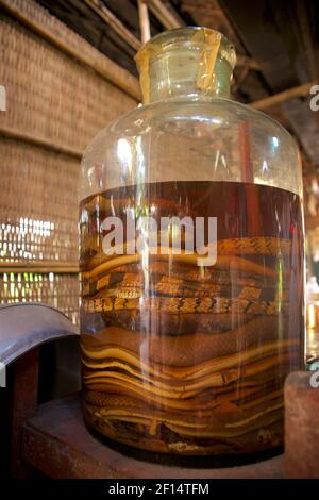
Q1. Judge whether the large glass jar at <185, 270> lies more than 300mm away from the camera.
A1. Yes.

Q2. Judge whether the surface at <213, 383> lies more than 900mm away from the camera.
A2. No.

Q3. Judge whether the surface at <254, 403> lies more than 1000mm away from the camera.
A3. No.

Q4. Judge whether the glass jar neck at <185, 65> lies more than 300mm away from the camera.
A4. Yes.

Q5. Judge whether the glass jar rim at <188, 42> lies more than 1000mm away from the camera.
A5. No.

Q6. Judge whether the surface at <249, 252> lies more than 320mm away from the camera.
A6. Yes.

